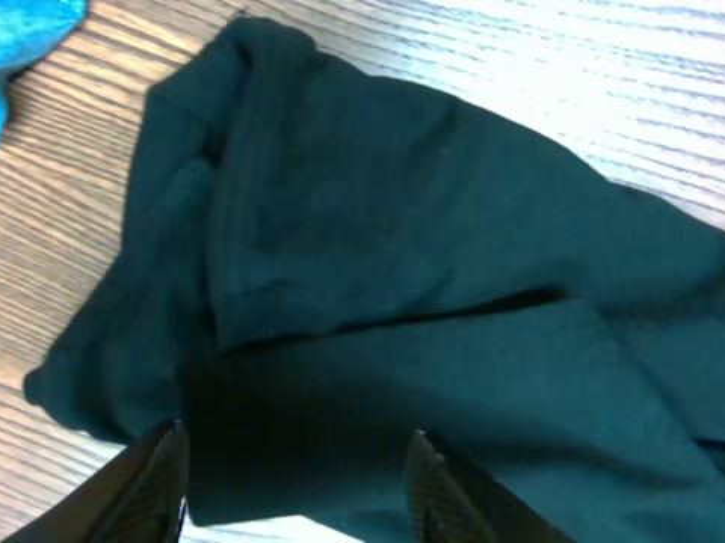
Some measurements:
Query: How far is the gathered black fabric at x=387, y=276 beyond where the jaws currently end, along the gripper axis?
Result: About 3.9 in
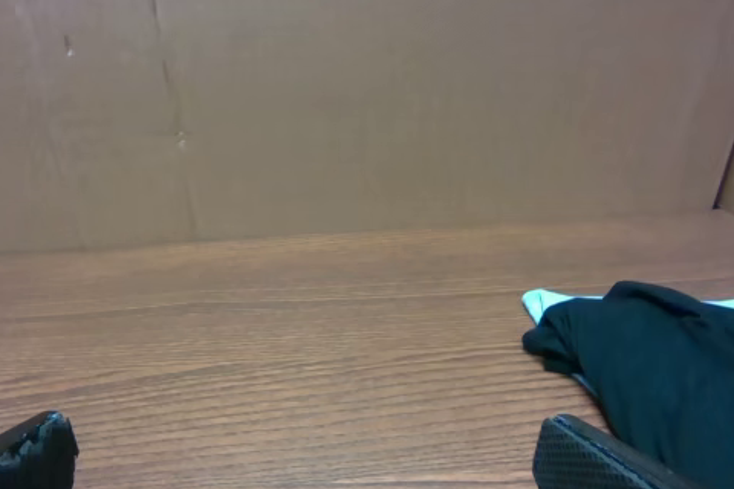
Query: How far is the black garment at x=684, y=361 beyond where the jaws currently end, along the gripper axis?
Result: About 7.7 in
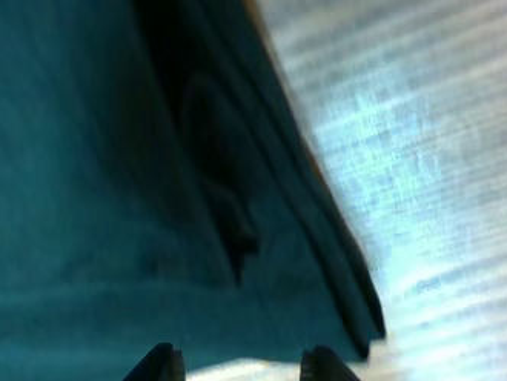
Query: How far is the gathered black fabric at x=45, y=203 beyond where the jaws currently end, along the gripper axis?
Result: About 1.9 in
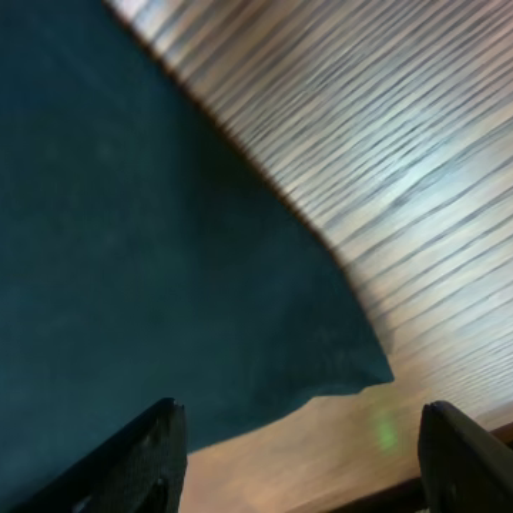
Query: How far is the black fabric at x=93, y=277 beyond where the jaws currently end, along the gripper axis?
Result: About 2.9 in
